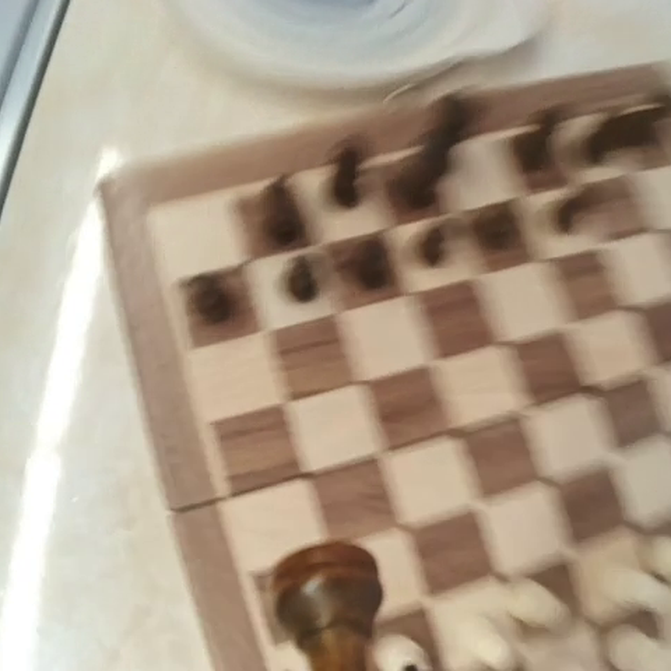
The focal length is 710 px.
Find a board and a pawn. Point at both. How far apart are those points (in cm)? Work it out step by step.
Board: pixel (544, 404), depth ~ 27.9 cm
Pawn: pixel (302, 283), depth ~ 27.5 cm
Gap in the image plane ~ 10.8 cm
Depth gap = 27.9 - 27.5 = 0.4 cm
Total distance = sqrt(gap in the image plane**2 + depth gap**2) = sqrt(10.8**2 + 0.4**2) = 10.8 cm
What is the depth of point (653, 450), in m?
0.28
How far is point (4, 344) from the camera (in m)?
0.29
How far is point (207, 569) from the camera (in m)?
0.25
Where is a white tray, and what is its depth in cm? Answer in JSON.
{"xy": [302, 42], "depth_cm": 32.6}
